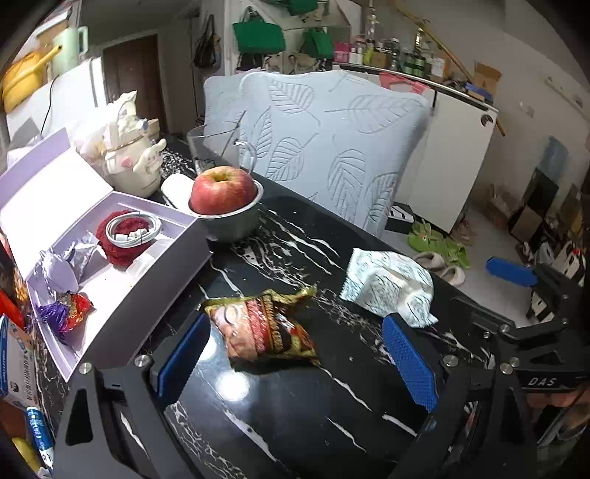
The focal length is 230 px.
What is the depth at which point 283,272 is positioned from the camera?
251mm

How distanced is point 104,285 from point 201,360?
0.579 feet

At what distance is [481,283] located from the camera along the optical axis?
1096 mm

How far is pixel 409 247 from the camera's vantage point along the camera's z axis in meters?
1.314

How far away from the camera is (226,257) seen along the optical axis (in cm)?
26.3

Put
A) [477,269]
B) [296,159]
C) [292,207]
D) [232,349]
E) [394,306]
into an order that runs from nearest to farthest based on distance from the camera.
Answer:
[232,349] → [394,306] → [292,207] → [296,159] → [477,269]

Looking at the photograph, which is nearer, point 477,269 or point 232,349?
point 232,349

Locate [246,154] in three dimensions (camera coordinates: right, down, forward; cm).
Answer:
(-7.3, -14.8, 32.5)

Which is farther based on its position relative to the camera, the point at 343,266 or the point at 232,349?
the point at 343,266

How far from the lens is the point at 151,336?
0.604ft

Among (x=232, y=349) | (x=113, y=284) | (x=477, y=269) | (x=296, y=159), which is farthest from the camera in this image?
(x=477, y=269)

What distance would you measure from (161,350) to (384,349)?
187mm

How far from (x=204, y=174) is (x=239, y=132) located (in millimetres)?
121

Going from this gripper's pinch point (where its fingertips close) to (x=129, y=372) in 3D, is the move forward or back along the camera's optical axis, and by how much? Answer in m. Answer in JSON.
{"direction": "back", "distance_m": 0.074}

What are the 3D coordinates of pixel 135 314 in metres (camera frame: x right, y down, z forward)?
(-0.145, 0.060, 0.163)

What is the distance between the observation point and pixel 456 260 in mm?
1198

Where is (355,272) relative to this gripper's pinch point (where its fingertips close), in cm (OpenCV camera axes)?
(5.6, -1.4, 6.9)

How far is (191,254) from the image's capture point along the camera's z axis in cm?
22.8

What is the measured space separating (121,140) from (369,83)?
485 mm

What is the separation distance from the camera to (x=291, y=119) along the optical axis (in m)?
0.443

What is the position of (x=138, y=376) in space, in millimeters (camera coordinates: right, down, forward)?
(-55, 45, 57)

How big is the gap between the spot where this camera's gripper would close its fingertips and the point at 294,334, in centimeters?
4.4

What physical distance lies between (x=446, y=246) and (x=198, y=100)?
3.135 m

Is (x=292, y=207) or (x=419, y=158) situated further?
(x=419, y=158)

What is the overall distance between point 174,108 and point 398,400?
12.849 feet

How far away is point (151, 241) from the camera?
0.847 feet

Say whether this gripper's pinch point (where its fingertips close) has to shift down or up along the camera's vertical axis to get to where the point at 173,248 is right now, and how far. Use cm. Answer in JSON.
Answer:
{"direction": "up", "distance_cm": 3.6}
